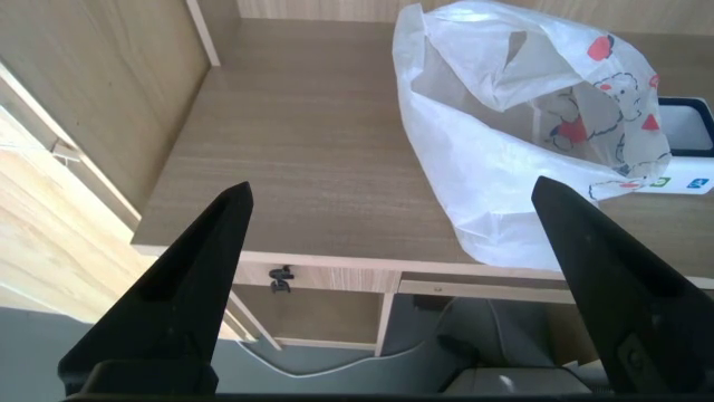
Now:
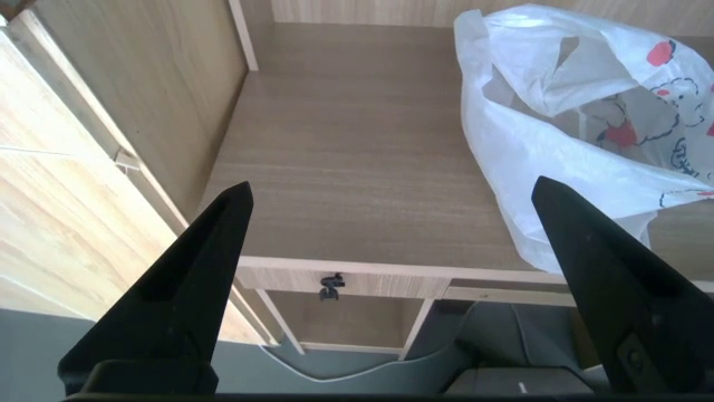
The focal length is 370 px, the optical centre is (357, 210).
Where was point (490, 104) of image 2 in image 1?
[415, 96]
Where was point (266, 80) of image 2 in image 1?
[227, 75]
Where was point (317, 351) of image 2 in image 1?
[292, 346]
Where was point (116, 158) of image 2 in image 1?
[53, 149]
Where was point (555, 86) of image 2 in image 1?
[505, 81]
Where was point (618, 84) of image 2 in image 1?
[564, 79]
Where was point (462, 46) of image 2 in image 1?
[399, 39]
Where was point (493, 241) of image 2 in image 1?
[437, 234]
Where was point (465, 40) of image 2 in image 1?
[402, 33]
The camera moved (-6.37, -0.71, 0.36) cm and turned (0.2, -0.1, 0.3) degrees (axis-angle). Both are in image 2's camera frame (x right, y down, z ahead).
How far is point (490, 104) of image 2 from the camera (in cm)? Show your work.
Match in image 1: (415, 96)
Lens distortion: small
Without the rotation = (415, 96) rotated by (-0.2, 0.1, -0.3) degrees = (415, 97)
Disparity in x = 415 - 490 = -75 px
Pixels from centre = 415 - 357 = 58 px
Depth = (focal length * move right - pixels from centre * move ahead) / disparity = (370 * (-6.37) - 58 * 0.36) / (-75) = (-2356.9 - 20.88) / (-75) = -2377.78 / (-75) = 31.7 cm
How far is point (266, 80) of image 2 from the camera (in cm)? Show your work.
Match in image 1: (227, 75)
Lens distortion: small
Without the rotation = (227, 75) rotated by (-0.2, 0.1, -0.3) degrees = (227, 77)
Disparity in x = 227 - 266 = -39 px
Pixels from centre = 227 - 357 = -130 px
Depth = (focal length * move right - pixels from centre * move ahead) / disparity = (370 * (-6.37) - (-130) * 0.36) / (-39) = (-2356.9 - (-46.8)) / (-39) = -2310.1 / (-39) = 59.2 cm
